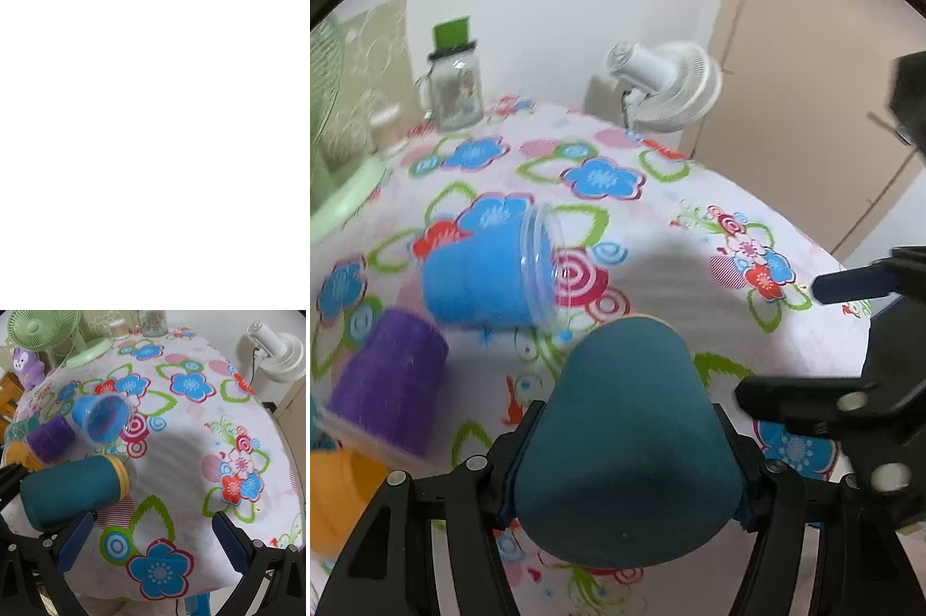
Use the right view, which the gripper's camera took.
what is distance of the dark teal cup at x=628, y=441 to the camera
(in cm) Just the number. 6.6
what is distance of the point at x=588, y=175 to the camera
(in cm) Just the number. 28.2
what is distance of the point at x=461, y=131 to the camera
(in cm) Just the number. 33.2
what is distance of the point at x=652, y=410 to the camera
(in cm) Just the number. 7.6
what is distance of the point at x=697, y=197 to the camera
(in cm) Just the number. 28.4
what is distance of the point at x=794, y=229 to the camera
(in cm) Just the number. 28.8
